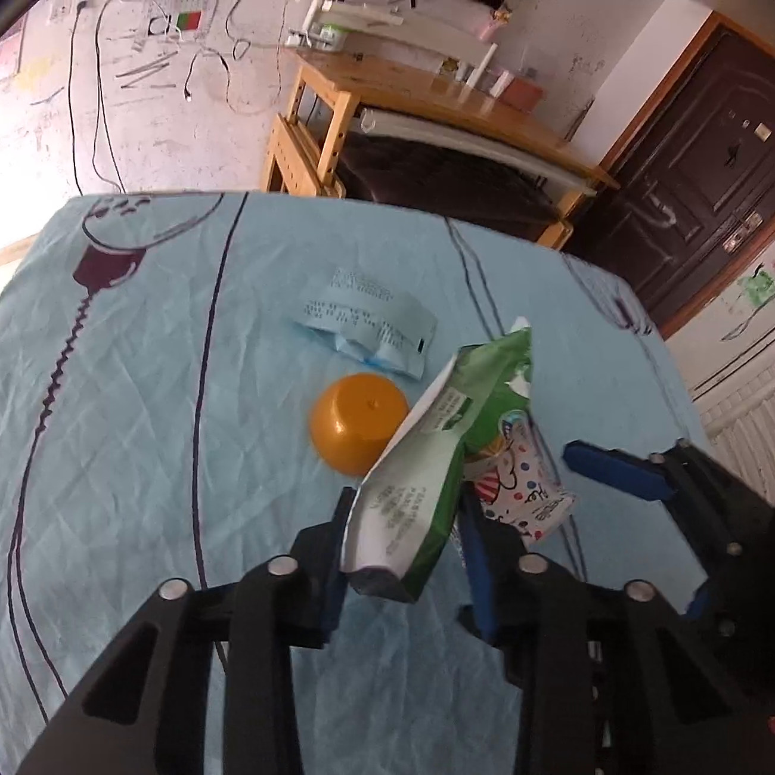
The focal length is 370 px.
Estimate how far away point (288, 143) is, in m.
0.859
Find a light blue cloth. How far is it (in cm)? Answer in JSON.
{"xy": [107, 388], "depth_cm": 11.9}
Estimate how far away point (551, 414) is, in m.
0.208
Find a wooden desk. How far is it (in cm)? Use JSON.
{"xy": [435, 114], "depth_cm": 65.9}
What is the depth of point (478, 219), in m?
1.046
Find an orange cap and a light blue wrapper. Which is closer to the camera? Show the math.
Orange cap: pixel (359, 422), depth ≈ 13.4 cm
Light blue wrapper: pixel (366, 319), depth ≈ 17.5 cm
Compare the depths: 13.4 < 17.5
Answer: orange cap
